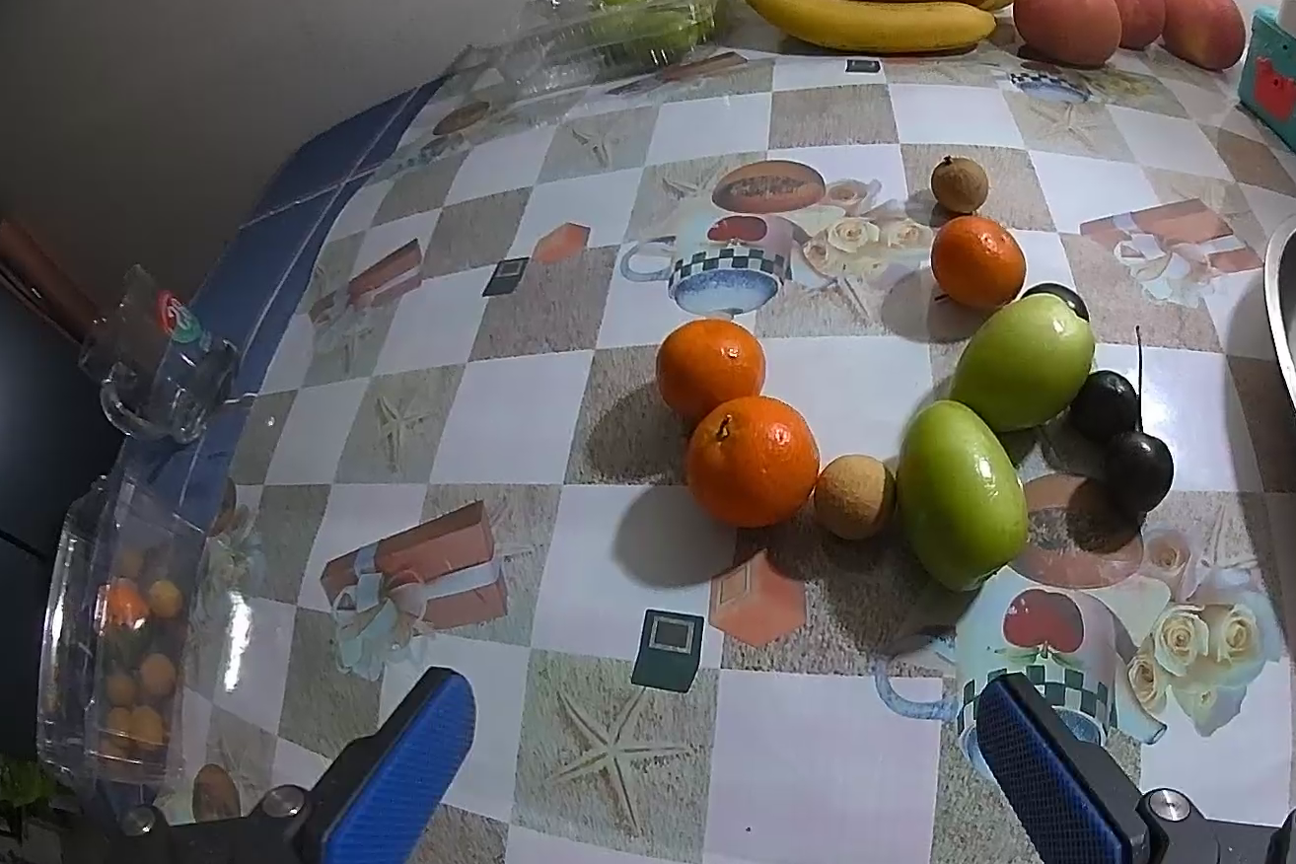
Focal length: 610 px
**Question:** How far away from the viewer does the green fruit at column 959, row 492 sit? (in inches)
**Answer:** Roughly 6 in.

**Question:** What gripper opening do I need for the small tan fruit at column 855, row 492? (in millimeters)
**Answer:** Approximately 24 mm.

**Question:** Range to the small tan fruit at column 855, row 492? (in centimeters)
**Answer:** Somewhere near 17 cm.

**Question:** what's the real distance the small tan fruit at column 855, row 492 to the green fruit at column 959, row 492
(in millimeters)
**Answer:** Approximately 31 mm.

